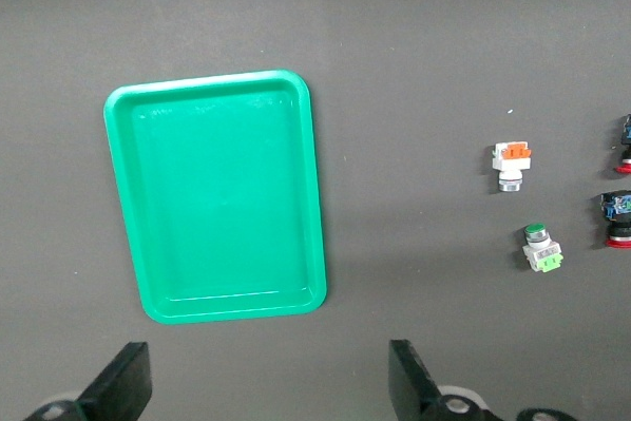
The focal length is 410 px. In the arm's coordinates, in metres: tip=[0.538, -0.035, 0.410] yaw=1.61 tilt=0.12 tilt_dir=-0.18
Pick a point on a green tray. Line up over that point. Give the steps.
Green tray: pixel (214, 164)
Going straight down, the gripper lands at: (296, 198)
Error right in the image ≈ -0.110 m
Error up in the image ≈ 0.049 m
Image right, in the arm's axes = (cos(yaw), sin(yaw)) = (cos(1.61), sin(1.61)) = (-0.039, 0.999)
Image up, in the arm's axes = (-sin(yaw), cos(yaw)) = (-0.999, -0.039)
Move = error right · image right + error up · image up = -0.110 · (-0.039, 0.999) + 0.049 · (-0.999, -0.039) = (-0.045, -0.112) m
Target = tip + move = (0.538, -0.035) + (-0.045, -0.112) = (0.493, -0.147) m
Distance to move = √((-0.045)² + (-0.112)²) = 0.121 m
Lined up already (within 0.02 m)? 0.121 ≥ 0.02, so no
